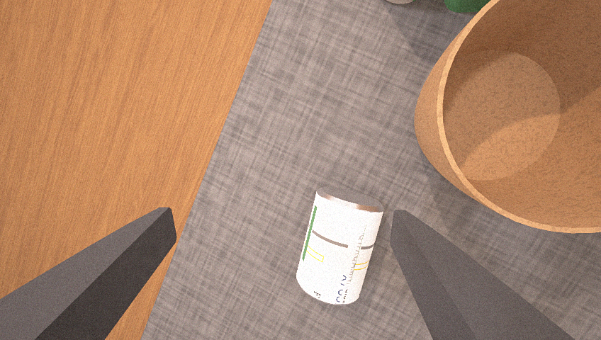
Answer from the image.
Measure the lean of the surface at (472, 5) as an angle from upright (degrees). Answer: 0°
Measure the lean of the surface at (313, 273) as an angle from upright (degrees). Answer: 61°
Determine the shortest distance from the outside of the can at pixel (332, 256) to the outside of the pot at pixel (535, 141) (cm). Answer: 6.4 cm
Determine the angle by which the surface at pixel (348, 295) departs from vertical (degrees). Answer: 53°
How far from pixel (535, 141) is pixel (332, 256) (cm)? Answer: 24.6 cm
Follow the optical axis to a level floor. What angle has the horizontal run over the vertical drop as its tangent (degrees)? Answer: 12°
